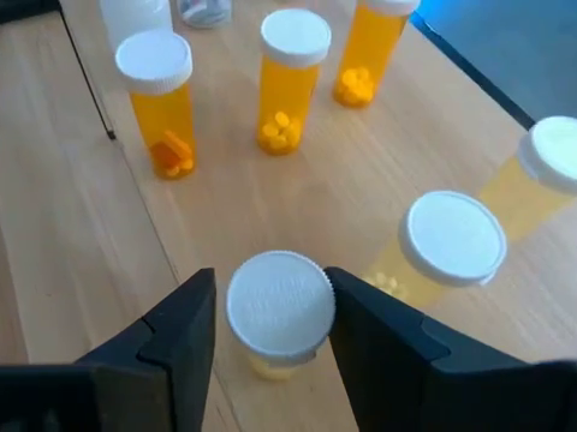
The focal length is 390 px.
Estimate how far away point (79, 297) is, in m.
0.303
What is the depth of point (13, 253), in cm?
31.9
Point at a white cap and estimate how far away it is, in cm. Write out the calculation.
Location: (296, 34)
Endpoints: (262, 38), (331, 38)
Apparent size = 331 - 262 = 69 px
Actual size ~ 2.5 cm
Depth = focal length * actual size / apparent size = 390 * 2.5 / 69 = 14.1 cm
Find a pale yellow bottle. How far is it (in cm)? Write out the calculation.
Location: (560, 168)
Endpoints: (525, 135), (568, 204)
Apparent size = sqrt((568 - 525)**2 + (204 - 135)**2) = 81 px
Actual size ~ 2.6 cm
Depth = focal length * actual size / apparent size = 390 * 2.6 / 81 = 12.5 cm
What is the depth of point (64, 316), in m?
0.295
